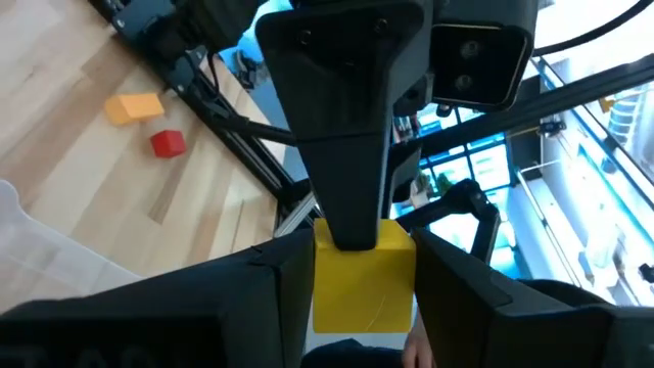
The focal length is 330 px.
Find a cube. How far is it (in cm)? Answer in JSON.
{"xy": [169, 144], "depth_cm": 44.4}
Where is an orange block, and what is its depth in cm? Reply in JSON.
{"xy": [128, 107], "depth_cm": 39.9}
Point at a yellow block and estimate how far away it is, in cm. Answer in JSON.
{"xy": [364, 279], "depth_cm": 10.0}
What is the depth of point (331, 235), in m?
0.098
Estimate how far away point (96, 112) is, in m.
0.389
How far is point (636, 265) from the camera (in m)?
3.639
